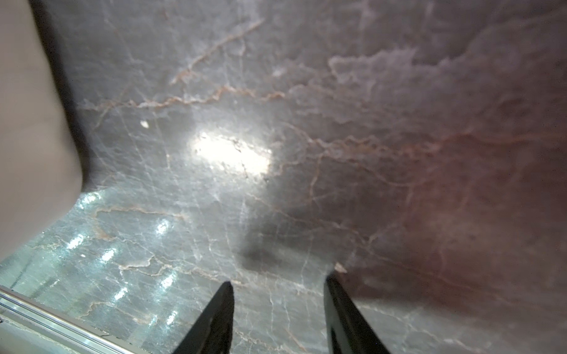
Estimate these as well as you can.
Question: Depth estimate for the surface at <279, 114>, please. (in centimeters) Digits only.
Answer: 6.5

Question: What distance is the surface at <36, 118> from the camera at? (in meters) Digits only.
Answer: 0.070

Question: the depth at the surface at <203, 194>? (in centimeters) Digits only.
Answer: 8.8

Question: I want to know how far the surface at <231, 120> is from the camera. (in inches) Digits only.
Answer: 2.8

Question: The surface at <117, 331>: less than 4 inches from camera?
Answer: no

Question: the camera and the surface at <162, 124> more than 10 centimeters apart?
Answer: no

